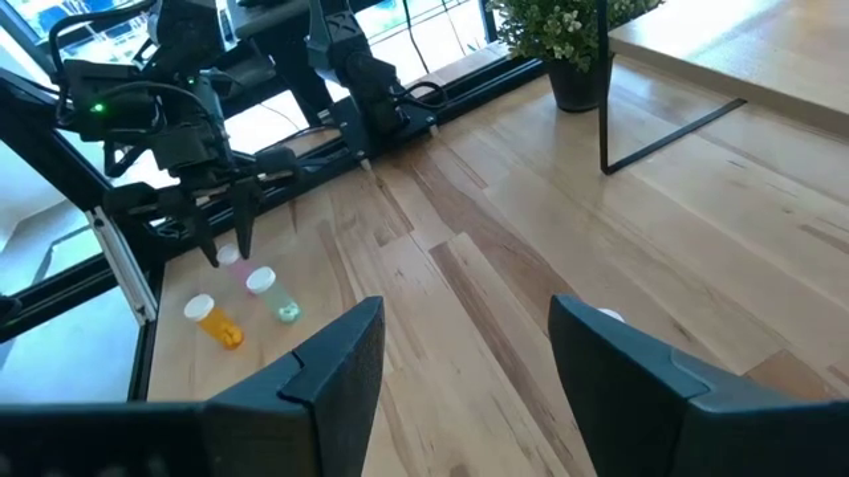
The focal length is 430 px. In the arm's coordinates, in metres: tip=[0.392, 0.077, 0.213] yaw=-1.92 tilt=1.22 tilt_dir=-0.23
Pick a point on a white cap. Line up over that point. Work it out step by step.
White cap: at (199, 306)
Going straight down, the gripper lands: below the image
Gap right in the image: about -0.292 m
Gap up in the image: about 0.189 m
Image right, in the arm's axes = (cos(yaw), sin(yaw)) = (cos(-1.92), sin(-1.92)) = (-0.342, -0.940)
Image up, in the arm's axes = (-sin(yaw), cos(yaw)) = (0.940, -0.342)
Move = gap right * image right + gap up * image up = -0.292 * (-0.342, -0.940) + 0.189 * (0.940, -0.342) = (0.278, 0.210) m
Goal = tip + move = (0.392, 0.077) + (0.278, 0.210) = (0.670, 0.287) m
Length of the move = sqrt(0.278^2 + 0.210^2) = 0.348 m
Lined up before moving (within 0.02 m)? 0.348 >= 0.02, so no
